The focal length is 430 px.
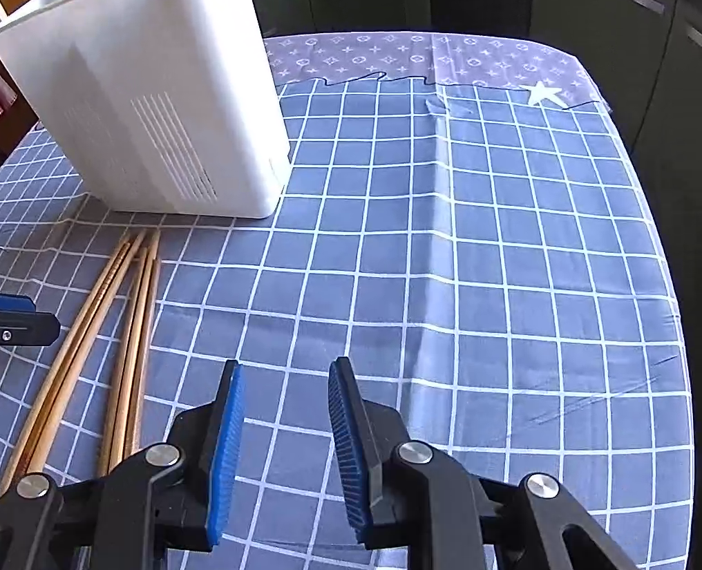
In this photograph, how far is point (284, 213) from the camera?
249 mm

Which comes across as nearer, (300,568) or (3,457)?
(300,568)

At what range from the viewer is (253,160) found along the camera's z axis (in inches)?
8.19

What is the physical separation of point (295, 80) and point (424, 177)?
161mm

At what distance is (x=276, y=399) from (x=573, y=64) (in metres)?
0.382

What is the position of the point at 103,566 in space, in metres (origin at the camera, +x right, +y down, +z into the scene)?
(-0.035, 0.044, 0.046)

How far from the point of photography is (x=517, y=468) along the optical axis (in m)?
0.161

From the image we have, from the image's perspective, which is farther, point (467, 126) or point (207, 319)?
point (467, 126)

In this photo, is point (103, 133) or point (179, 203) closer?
point (103, 133)

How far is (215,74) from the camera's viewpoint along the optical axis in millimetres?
160

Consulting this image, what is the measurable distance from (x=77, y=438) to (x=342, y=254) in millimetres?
175

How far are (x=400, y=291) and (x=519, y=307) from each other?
0.203 feet

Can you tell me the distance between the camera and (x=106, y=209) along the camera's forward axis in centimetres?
27.0

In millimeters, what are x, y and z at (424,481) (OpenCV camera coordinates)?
(15, 37, 74)

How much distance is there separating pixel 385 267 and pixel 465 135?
0.123 metres

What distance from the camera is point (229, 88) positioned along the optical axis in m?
0.169

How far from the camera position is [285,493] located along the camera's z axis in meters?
0.164

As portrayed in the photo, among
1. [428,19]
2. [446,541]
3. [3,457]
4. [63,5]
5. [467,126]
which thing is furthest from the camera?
[428,19]

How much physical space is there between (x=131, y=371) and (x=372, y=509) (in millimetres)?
168

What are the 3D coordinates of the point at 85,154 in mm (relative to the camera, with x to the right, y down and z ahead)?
(-159, -80, 213)

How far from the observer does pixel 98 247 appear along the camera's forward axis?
0.819ft

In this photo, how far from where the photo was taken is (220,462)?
0.080 meters

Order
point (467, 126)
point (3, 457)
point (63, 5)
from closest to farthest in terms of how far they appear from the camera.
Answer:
point (63, 5) → point (3, 457) → point (467, 126)
